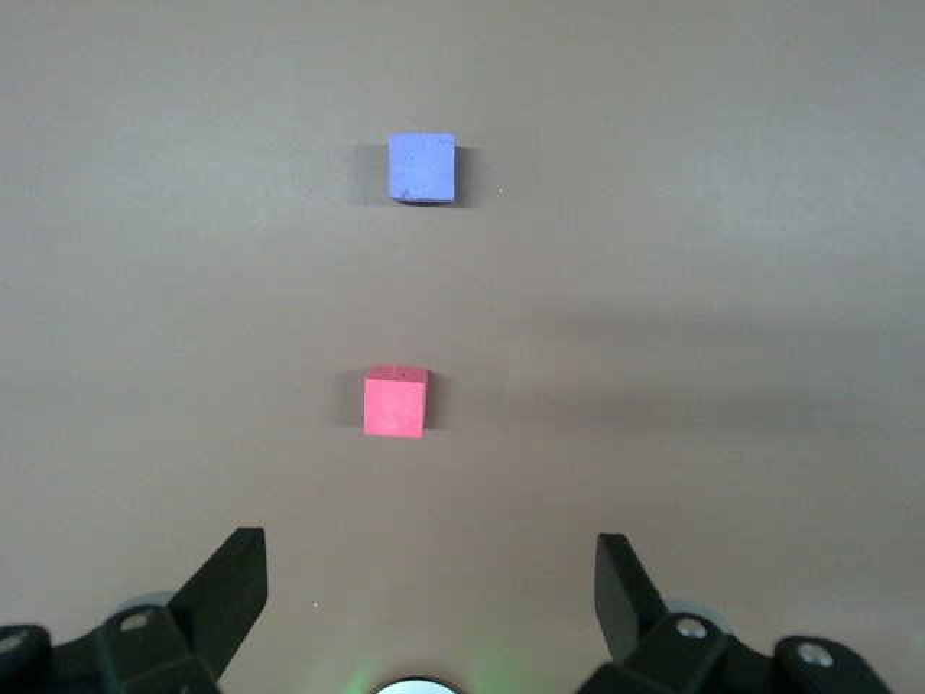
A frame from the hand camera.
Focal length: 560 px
Is the width of the red-pink cube at 395,402 under 0.03 metres? Yes or no?
Answer:
No.
In the image, to move the red-pink cube at 395,402 to the purple-blue cube at 421,169, is the direction down or up?
Answer:
Up.
